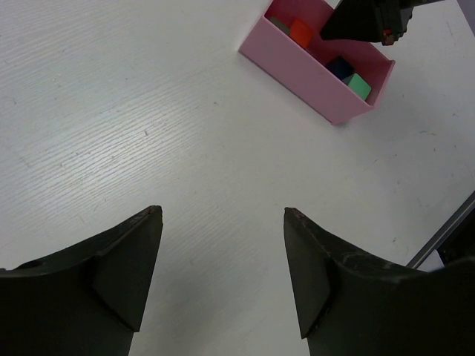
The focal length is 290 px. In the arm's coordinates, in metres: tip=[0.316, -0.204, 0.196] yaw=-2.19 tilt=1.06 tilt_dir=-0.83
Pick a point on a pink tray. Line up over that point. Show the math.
Pink tray: at (297, 67)
Going straight down, the gripper lands at: (167, 217)
Offset right in the image ≈ 0.137 m
Offset up in the image ≈ 0.175 m
Image right, in the arm's axes = (cos(yaw), sin(yaw)) = (cos(-2.19), sin(-2.19)) = (-0.580, -0.814)
Image up, in the arm's axes = (-sin(yaw), cos(yaw)) = (0.814, -0.580)
Move = offset right · image right + offset up · image up = 0.137 · (-0.580, -0.814) + 0.175 · (0.814, -0.580) = (0.063, -0.213) m
Target = tip + move = (0.316, -0.204) + (0.063, -0.213) = (0.379, -0.417) m
Distance to move = √(0.063² + (-0.213)²) = 0.222 m
Lined up already (within 0.02 m)? 0.222 ≥ 0.02, so no
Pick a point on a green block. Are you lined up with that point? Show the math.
Green block: at (355, 81)
Going straight down, the gripper lands at: (167, 217)
Offset right in the image ≈ 0.208 m
Offset up in the image ≈ 0.163 m
Image right, in the arm's axes = (cos(yaw), sin(yaw)) = (cos(-2.19), sin(-2.19)) = (-0.580, -0.814)
Image up, in the arm's axes = (-sin(yaw), cos(yaw)) = (0.814, -0.580)
Move = offset right · image right + offset up · image up = 0.208 · (-0.580, -0.814) + 0.163 · (0.814, -0.580) = (0.012, -0.264) m
Target = tip + move = (0.316, -0.204) + (0.012, -0.264) = (0.328, -0.468) m
Distance to move = √(0.012² + (-0.264)²) = 0.264 m
Lined up (within 0.02 m)? 0.264 ≥ 0.02, so no
